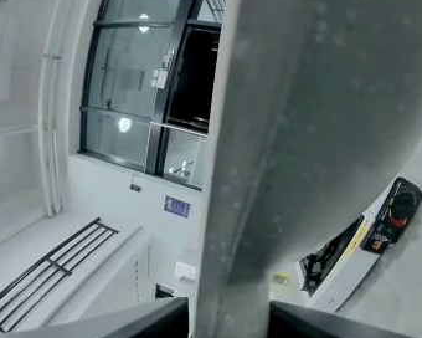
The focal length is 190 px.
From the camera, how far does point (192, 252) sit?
3164 millimetres

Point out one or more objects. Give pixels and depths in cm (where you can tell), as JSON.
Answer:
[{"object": "pan", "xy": [317, 82]}, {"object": "stove", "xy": [360, 249], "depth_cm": 25.2}]

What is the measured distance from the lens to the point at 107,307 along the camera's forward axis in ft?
7.694

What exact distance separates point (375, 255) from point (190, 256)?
3.277 metres

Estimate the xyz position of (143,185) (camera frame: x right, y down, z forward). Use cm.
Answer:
(-116.7, 26.3, 315.9)

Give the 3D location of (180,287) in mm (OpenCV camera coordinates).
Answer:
(-626, 2272, 3148)

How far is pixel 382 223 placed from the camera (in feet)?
0.767

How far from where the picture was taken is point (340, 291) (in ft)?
0.901

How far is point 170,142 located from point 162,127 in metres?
0.307

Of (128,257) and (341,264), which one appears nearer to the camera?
(341,264)

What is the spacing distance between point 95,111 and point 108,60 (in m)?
0.995

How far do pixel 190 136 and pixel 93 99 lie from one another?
2.158 m

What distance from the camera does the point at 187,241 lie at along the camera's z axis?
317.4 centimetres

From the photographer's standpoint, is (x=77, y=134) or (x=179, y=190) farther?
(x=77, y=134)

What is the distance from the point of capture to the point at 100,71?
3301 millimetres

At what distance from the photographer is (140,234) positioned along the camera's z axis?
329.8 centimetres

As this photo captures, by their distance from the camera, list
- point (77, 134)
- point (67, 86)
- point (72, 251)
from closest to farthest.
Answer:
point (72, 251) < point (67, 86) < point (77, 134)

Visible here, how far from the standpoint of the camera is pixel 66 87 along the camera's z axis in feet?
10.007
